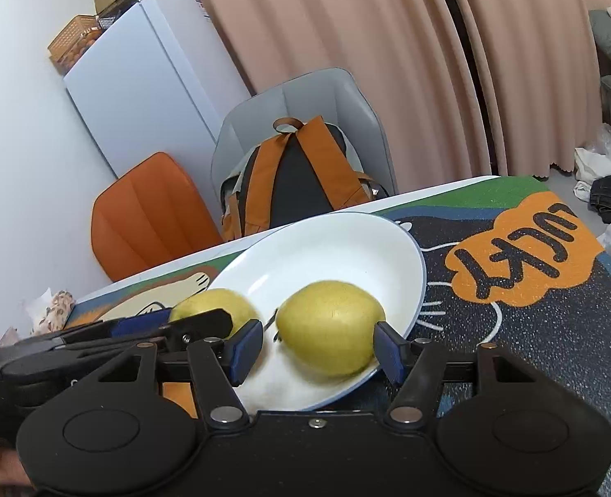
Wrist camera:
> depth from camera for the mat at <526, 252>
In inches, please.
8.1in
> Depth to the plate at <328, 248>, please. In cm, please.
29.2cm
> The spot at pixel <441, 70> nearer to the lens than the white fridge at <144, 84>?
No
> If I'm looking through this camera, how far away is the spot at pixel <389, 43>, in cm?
104.9cm
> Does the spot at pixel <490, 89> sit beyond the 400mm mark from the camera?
Yes
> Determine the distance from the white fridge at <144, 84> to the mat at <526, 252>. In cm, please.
113.2cm
